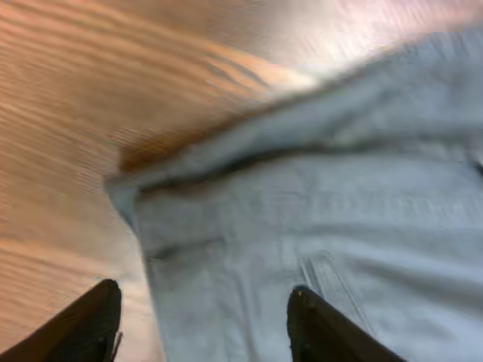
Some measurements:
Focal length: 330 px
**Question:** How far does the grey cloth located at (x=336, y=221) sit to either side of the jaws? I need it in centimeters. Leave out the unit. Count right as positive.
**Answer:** 8.3

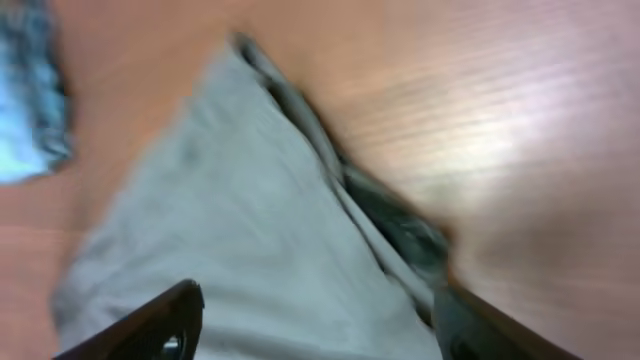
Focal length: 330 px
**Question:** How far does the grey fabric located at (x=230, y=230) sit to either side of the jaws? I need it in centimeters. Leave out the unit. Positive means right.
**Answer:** -8.6

